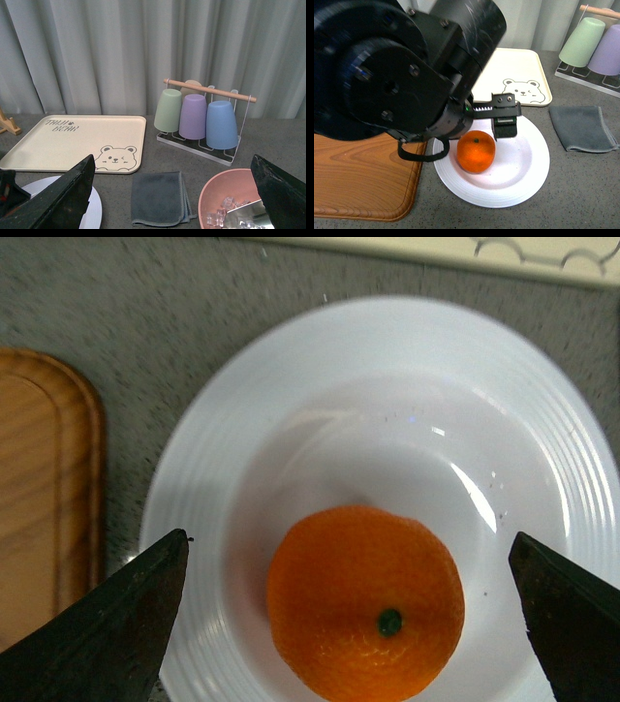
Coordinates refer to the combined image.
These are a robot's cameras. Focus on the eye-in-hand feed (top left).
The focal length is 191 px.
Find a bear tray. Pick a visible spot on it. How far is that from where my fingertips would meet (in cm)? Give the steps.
Where the fingertips would meet: pixel (168, 159), depth ≈ 10.0 cm
Bear tray: pixel (72, 138), depth ≈ 61.9 cm
Ahead = object depth - fingertip depth = 61.9 - 10.0 = 51.9 cm
Right of the fingertips ≈ -27.3 cm
Down from the fingertips ≈ 4.9 cm
Straight-line distance = √(ahead² + right² + down²) = √(51.9² + (-27.3)² + 4.9²) = 58.8 cm
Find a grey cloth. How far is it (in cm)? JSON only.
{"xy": [160, 198], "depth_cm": 41.4}
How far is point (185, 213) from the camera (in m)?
0.38
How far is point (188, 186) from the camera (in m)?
0.45
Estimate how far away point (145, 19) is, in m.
0.59
